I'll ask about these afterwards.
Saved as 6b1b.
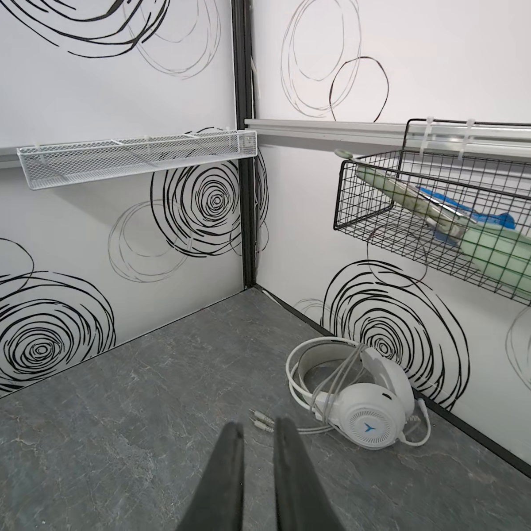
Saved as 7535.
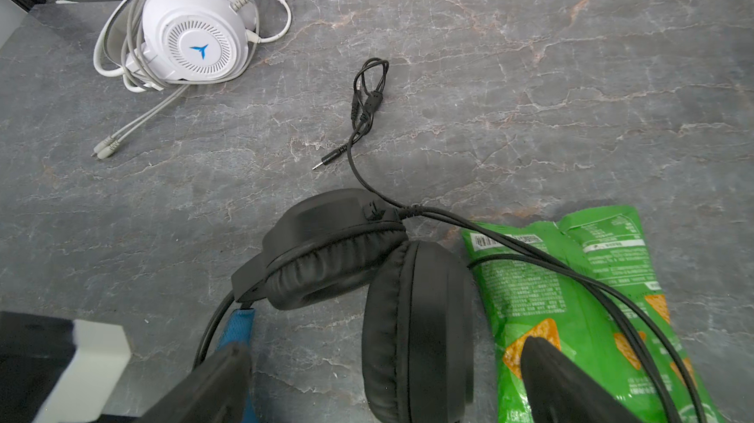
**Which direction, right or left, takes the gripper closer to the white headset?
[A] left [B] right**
[A] left

